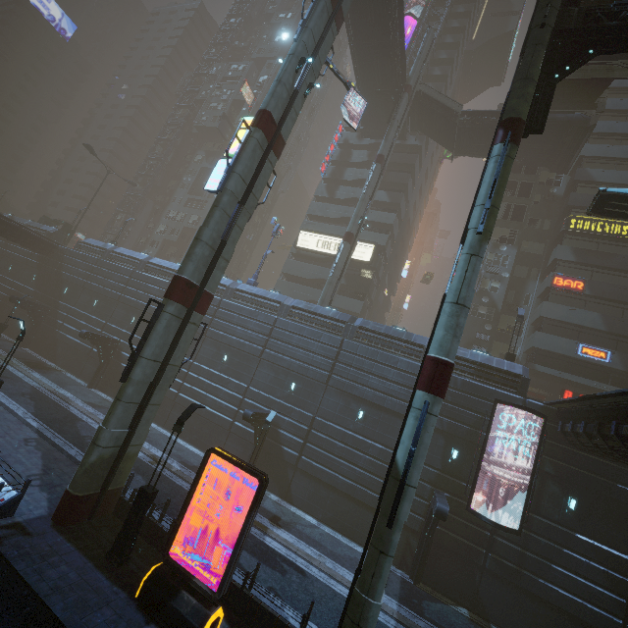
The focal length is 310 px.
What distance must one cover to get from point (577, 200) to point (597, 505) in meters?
27.8

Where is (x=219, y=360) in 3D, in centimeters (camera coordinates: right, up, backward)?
(-803, -395, -2662)

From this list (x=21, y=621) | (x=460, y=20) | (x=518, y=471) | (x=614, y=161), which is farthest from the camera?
(x=460, y=20)

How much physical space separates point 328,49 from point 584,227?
92.8 feet

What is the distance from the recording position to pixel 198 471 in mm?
10617

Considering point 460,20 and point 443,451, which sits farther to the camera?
point 460,20

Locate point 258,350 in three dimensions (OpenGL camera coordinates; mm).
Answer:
(-4508, -2992, -25531)

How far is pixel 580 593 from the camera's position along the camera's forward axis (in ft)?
51.7

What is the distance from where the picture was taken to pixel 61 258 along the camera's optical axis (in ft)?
123

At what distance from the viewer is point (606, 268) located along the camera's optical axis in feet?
93.5

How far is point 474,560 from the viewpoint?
17375 mm

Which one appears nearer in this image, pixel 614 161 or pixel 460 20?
pixel 614 161

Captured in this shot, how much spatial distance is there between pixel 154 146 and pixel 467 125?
54.5m

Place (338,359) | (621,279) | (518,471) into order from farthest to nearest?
1. (621,279)
2. (338,359)
3. (518,471)

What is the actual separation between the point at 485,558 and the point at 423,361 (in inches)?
603

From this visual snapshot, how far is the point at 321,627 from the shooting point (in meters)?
11.7

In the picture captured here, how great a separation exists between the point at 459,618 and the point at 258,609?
11.9m

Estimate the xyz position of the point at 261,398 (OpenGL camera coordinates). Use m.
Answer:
(-4.04, -6.53, -24.16)

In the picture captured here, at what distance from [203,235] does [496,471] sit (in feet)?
67.8

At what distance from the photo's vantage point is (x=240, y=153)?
14570 mm

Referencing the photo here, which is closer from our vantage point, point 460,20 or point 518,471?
point 518,471

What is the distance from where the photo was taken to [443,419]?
65.6 feet

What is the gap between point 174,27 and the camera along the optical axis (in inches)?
2990
